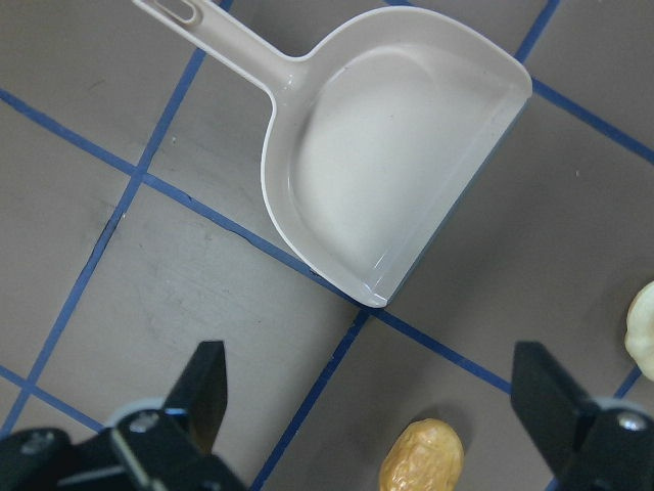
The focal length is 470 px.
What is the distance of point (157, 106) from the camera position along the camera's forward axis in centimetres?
42.3

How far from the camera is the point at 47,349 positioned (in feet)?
1.436

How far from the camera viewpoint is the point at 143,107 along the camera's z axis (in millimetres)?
423

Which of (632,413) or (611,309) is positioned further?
(611,309)

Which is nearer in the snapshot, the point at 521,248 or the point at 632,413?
the point at 632,413

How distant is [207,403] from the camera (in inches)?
4.78

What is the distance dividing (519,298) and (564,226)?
0.244ft

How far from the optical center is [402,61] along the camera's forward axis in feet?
1.366

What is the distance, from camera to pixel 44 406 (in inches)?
17.27

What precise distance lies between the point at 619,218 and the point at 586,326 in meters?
0.100

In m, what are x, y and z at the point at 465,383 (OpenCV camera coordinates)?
(0.122, 0.126, 0.429)

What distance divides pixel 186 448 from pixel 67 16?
0.458 m

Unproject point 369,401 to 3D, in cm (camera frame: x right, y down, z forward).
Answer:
(3.5, 14.4, 43.3)

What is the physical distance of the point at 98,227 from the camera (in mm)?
429

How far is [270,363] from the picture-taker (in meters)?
0.433

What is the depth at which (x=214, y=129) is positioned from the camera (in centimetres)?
42.3

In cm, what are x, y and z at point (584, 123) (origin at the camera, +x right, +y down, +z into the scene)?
(22.0, -10.5, 41.1)

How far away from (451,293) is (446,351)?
5.3 centimetres

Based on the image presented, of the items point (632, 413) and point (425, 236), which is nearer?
point (632, 413)

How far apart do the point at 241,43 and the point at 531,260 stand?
32.1cm

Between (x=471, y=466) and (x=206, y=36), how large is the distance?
45.6 cm
